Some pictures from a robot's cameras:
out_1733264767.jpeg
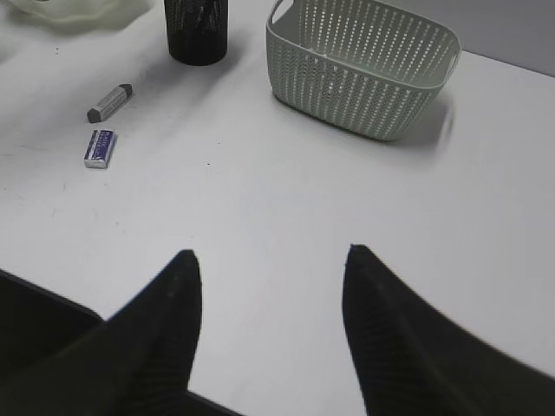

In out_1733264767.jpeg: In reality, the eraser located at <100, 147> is 2.3 centimeters wide.
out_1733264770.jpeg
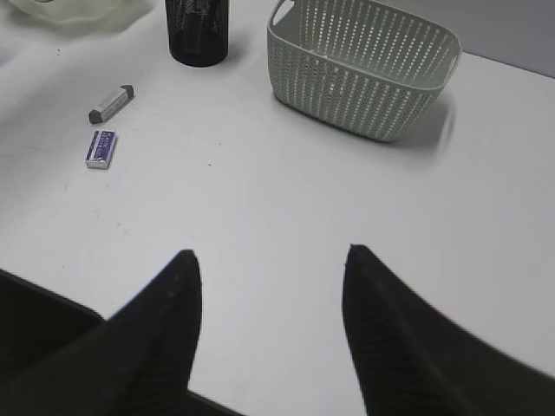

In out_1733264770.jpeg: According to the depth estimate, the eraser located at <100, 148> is 43.6 centimeters from the camera.
